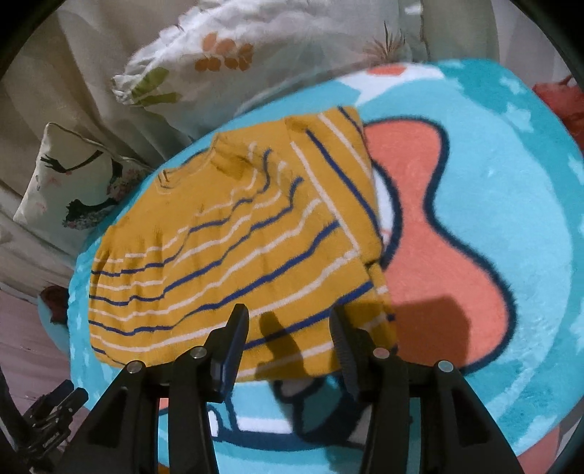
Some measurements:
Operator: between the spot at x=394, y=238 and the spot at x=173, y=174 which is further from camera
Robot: The spot at x=173, y=174
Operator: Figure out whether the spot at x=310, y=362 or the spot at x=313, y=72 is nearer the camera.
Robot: The spot at x=310, y=362
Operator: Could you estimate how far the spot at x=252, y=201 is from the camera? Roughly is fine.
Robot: Around 200 mm
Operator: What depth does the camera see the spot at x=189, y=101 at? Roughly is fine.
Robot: Around 259 mm
